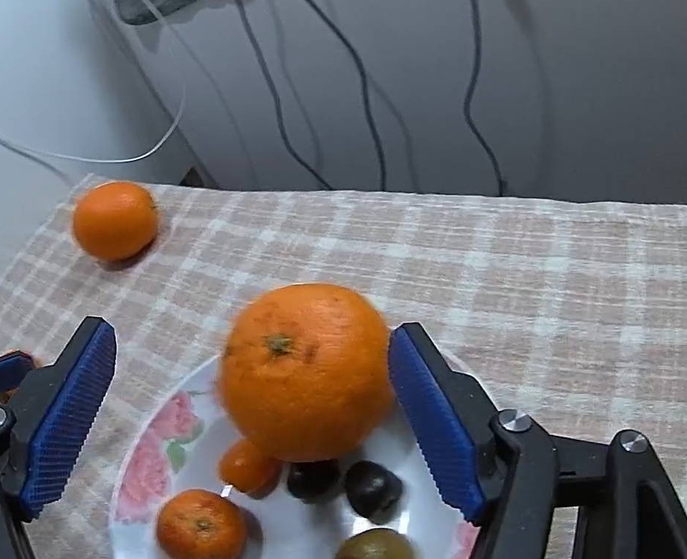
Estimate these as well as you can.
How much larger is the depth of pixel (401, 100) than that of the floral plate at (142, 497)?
256 millimetres
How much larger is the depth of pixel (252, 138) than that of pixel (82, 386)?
487 millimetres
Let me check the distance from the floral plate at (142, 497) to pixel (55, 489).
147 millimetres
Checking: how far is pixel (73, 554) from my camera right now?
195 millimetres
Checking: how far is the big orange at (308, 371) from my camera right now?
158 millimetres
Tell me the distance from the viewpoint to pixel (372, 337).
170 millimetres
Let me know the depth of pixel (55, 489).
65 millimetres
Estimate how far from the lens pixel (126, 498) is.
185 millimetres
